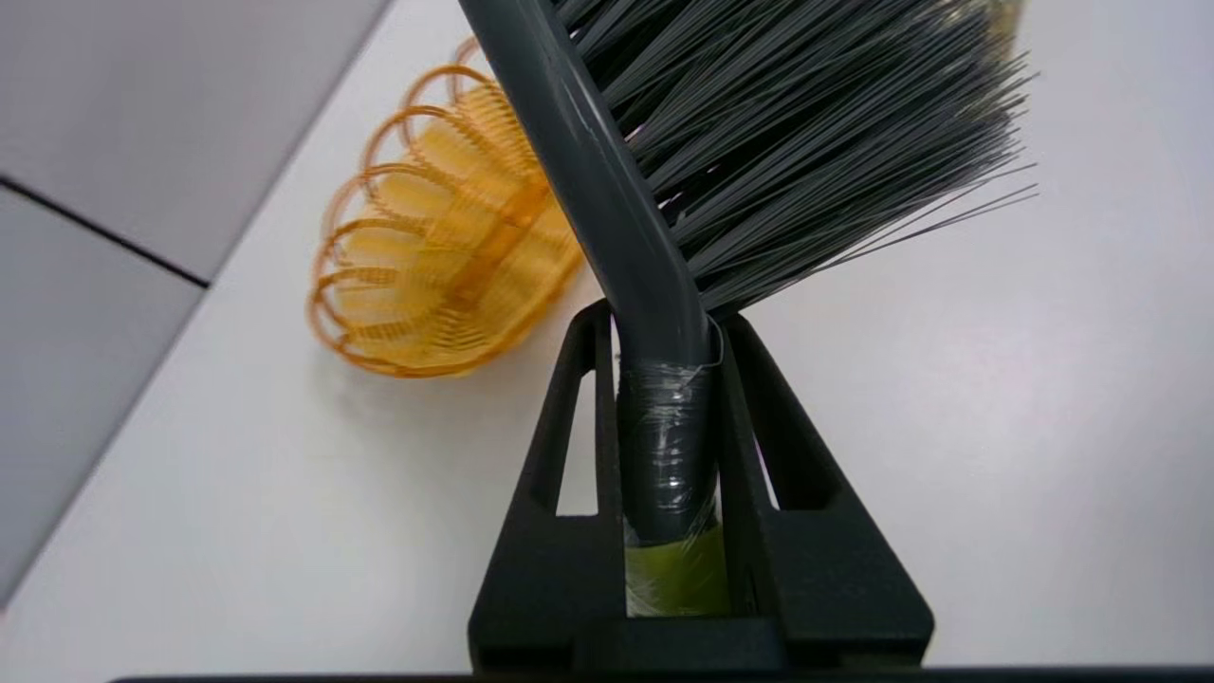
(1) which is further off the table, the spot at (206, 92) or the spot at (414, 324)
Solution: spot at (206, 92)
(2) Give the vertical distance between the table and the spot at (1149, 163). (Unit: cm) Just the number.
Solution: 0.0
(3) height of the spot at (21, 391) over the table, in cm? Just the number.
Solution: 4.9
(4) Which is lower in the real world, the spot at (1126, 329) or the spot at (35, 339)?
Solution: spot at (1126, 329)
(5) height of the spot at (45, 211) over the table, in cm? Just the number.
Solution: 8.2
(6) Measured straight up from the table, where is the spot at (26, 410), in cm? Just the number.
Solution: 4.3
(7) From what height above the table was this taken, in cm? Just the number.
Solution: 26.9
